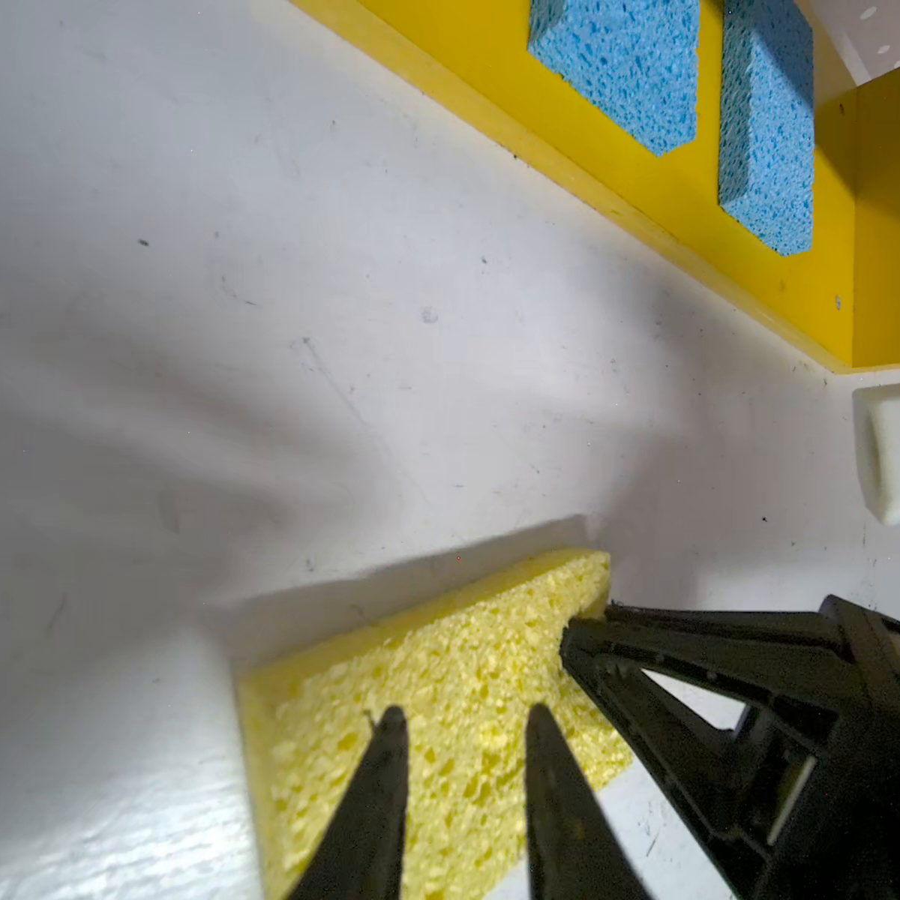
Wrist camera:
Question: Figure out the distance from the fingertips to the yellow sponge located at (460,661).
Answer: roughly 4.8 cm

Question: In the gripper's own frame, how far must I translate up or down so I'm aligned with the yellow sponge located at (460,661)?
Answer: down: 2.7 cm

